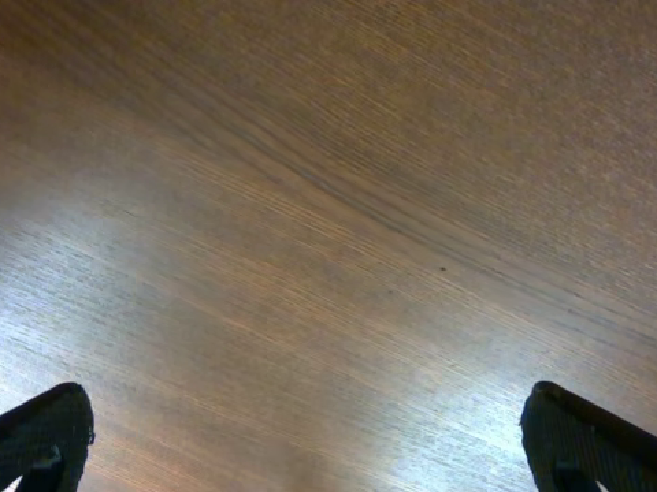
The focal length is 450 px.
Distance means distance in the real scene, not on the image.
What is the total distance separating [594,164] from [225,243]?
22.2 cm

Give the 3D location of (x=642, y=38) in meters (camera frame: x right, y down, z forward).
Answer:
(0.161, -0.106, 0.232)

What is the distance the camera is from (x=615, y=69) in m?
0.24

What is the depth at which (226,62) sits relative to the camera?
0.25 meters

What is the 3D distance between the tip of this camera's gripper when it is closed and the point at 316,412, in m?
0.24

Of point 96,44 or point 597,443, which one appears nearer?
point 597,443

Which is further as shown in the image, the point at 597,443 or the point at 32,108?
the point at 32,108

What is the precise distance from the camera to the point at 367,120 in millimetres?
252

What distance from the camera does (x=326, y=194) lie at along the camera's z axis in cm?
26.7

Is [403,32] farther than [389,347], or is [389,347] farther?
[389,347]

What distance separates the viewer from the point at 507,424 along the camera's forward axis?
314 mm

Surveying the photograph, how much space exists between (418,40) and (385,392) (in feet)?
0.74

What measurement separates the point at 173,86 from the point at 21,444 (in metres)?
0.22

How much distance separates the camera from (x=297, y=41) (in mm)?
241

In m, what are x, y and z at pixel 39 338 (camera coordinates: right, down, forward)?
(-0.211, 0.067, 0.314)

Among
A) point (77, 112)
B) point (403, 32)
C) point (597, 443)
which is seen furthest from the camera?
point (77, 112)

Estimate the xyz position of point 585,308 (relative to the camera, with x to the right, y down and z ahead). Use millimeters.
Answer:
(161, 39, 282)

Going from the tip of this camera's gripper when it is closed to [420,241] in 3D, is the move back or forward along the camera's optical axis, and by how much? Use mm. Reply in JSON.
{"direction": "forward", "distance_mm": 179}

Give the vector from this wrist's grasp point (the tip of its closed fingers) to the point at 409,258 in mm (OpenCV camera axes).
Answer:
(55, -26, 183)

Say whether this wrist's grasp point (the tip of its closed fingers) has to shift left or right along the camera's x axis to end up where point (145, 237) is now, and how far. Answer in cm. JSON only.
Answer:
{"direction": "left", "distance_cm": 11.4}

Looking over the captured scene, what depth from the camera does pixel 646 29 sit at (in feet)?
0.76

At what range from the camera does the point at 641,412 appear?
30.5 cm

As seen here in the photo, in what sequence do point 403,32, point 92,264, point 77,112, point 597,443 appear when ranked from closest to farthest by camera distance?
1. point 597,443
2. point 403,32
3. point 77,112
4. point 92,264

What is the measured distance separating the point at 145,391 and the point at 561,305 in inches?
11.57

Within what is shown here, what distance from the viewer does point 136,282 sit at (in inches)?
11.60

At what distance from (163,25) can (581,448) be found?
26.4 centimetres

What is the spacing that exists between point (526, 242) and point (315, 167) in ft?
0.44
